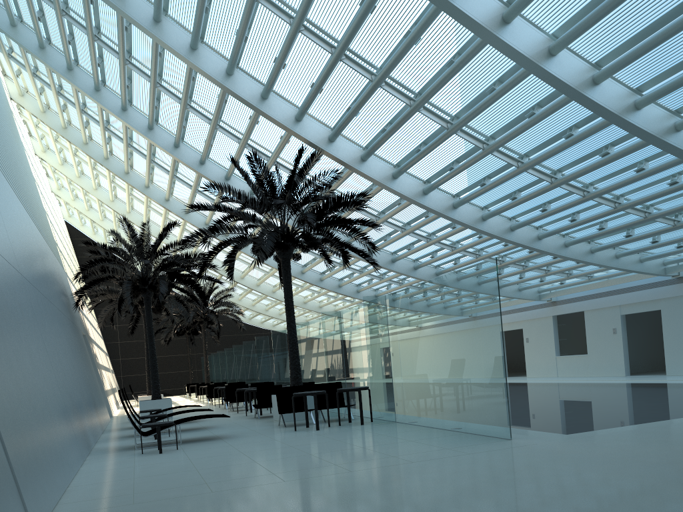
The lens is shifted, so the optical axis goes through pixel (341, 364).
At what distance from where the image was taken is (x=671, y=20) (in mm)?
8685

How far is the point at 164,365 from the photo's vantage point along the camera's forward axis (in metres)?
42.9

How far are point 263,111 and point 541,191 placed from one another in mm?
7021

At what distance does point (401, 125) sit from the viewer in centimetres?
1301

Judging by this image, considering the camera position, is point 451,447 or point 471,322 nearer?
point 451,447

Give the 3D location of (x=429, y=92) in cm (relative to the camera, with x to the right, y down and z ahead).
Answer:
(176, -542, 1158)

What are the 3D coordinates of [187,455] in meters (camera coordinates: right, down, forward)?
(-2.55, 1.51, 9.60)

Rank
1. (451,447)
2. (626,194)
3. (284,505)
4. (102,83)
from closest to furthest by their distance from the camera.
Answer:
(284,505) → (451,447) → (626,194) → (102,83)

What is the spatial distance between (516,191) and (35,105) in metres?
19.9

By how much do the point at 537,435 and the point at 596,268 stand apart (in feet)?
43.0

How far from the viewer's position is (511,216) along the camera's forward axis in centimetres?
1661

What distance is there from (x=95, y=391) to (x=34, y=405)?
11360 mm

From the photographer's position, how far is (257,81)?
14.4m

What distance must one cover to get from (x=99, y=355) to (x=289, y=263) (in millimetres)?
16698

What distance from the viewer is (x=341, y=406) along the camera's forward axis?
1311 cm

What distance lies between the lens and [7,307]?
7.35 m

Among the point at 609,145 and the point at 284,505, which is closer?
the point at 284,505

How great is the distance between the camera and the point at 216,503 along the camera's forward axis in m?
5.85

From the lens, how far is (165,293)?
58.2 feet

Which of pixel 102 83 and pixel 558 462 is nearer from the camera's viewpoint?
pixel 558 462

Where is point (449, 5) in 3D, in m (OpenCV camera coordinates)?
(1.68, -5.57, 9.01)

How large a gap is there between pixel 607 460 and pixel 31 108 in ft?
84.4

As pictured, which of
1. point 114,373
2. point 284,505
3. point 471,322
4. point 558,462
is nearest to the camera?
point 284,505
